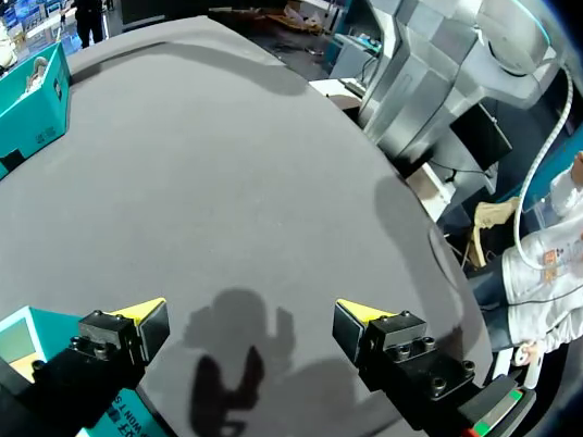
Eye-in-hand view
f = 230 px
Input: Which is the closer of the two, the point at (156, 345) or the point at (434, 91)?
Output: the point at (156, 345)
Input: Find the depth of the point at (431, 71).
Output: 47.7 centimeters
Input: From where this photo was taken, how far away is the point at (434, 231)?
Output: 43.8 centimeters
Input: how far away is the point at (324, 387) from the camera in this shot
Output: 25.1 centimeters
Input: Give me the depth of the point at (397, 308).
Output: 33.4 centimeters
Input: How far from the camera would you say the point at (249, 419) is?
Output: 20.6 centimeters
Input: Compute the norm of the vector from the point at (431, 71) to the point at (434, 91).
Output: 7.5 centimeters
